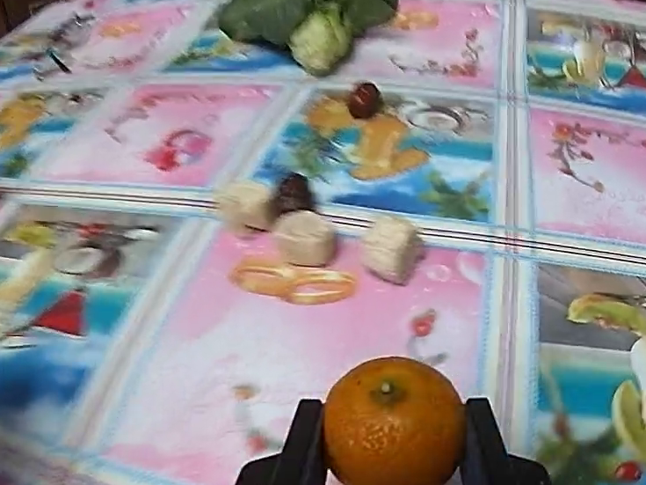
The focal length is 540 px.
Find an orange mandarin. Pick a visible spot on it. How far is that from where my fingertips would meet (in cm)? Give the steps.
Where the fingertips would meet: at (393, 429), depth ≈ 12.9 cm
Orange mandarin: at (395, 429), depth ≈ 9.5 cm
Forward = object depth − fingertip depth = 9.5 − 12.9 = -3.4 cm
Right of the fingertips ≈ 0.0 cm
Down from the fingertips ≈ -1.0 cm
Distance = √(forward² + right² + down²) = √((-3.4)² + 0.0² + (-1.0)²) = 3.5 cm
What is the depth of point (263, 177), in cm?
26.7
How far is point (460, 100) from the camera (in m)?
0.330
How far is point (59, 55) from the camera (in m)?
0.420
